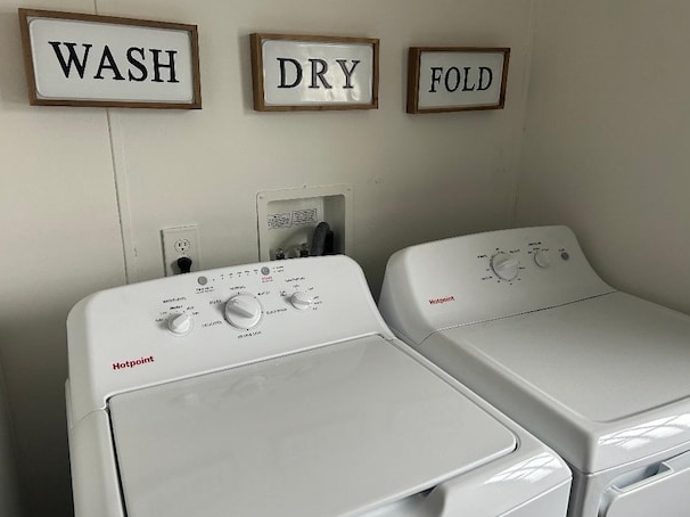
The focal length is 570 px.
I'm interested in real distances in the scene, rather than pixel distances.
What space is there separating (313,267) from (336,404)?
1.07 ft

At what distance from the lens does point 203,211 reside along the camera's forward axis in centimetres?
120

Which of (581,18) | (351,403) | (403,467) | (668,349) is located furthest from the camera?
(581,18)

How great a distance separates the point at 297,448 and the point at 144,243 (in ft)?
1.97

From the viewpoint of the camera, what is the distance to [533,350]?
1.04 meters

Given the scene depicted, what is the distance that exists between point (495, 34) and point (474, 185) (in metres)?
0.38

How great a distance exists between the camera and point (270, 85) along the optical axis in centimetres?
116

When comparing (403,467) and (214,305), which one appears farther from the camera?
(214,305)

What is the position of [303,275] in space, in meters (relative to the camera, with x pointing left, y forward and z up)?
(0.08, 1.09, -0.03)

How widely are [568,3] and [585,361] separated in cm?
89

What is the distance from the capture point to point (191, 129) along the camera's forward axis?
114 centimetres

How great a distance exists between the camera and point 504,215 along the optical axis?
1.61m

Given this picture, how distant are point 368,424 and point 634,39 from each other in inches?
40.2

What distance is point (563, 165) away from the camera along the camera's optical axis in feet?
4.78

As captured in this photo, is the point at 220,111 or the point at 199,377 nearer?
the point at 199,377

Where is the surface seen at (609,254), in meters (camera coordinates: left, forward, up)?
(-0.63, 1.36, 0.01)

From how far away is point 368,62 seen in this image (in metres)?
1.26

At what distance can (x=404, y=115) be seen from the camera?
54.3 inches

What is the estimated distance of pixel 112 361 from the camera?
0.91 metres

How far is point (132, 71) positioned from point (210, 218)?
327 mm

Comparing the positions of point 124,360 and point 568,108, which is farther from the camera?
point 568,108

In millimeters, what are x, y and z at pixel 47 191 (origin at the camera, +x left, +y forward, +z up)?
(550, 1044, 123)

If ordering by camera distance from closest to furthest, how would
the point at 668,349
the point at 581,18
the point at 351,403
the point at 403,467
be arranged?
the point at 403,467
the point at 351,403
the point at 668,349
the point at 581,18
